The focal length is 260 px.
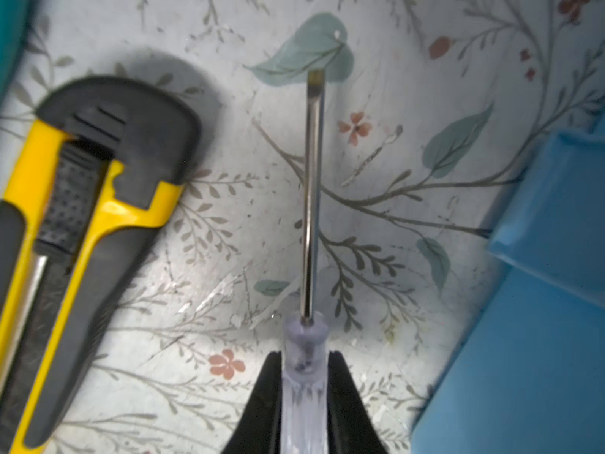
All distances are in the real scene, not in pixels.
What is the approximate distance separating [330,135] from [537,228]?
81 mm

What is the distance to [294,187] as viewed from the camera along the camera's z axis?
3.65 inches

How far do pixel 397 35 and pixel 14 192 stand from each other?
0.12 metres

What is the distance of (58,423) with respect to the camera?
0.318 ft

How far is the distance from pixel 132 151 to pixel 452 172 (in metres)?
0.11

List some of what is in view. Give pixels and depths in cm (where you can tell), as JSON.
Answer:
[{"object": "yellow-black utility knife", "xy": [72, 235], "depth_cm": 7.3}, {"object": "flat screwdriver", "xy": [312, 196], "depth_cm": 9.0}, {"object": "box wall", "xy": [586, 275]}]

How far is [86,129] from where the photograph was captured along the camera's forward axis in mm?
67

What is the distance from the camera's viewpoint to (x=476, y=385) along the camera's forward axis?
10.1 centimetres

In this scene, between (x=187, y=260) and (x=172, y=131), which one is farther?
(x=187, y=260)

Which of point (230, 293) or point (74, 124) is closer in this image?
point (74, 124)

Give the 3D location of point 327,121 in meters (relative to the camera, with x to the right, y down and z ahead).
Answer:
(0.009, -0.035, 0.088)

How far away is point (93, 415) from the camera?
10.8 cm

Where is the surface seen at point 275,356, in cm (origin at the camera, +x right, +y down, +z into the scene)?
(-0.9, 4.1, 8.8)

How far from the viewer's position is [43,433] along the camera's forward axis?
0.09m

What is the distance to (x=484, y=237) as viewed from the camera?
0.10 metres

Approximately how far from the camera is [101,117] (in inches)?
2.60

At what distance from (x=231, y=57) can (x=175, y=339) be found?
0.10 metres
